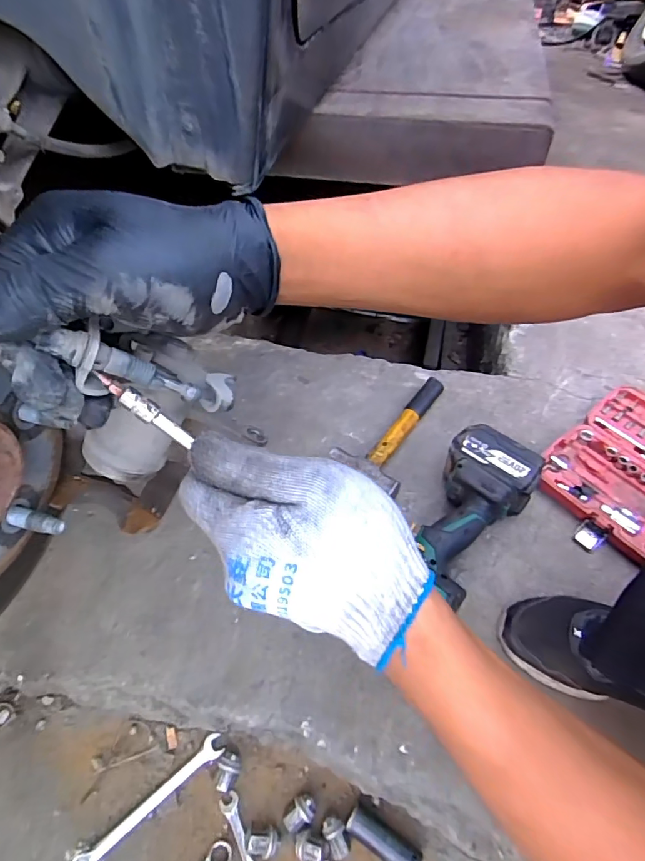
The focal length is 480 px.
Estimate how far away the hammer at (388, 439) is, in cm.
77.5
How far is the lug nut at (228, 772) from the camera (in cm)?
53.9
